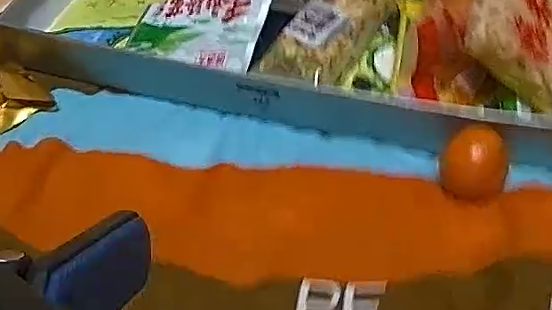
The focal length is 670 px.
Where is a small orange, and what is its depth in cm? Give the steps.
Location: (472, 160)
Endpoints: (473, 124), (473, 200)
Apparent size = 200 - 124 = 76 px
True size ≈ 3.5 cm
Distance = focal length · true size / apparent size = 670 · 3.5 / 76 = 30.9 cm
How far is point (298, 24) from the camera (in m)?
0.371
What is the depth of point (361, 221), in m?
0.281
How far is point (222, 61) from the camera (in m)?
0.365
